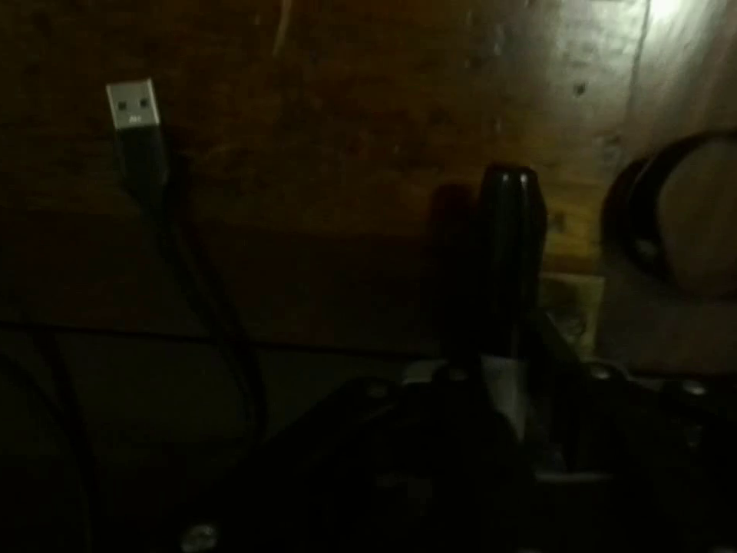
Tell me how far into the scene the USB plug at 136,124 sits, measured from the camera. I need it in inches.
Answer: 6.5in
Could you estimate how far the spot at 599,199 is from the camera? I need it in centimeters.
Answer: 17.1cm
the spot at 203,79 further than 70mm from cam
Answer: Yes
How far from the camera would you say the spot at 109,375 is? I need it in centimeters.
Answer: 19.5cm
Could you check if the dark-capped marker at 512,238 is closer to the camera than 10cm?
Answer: No
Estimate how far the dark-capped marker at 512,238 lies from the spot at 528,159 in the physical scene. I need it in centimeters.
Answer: 3.4cm
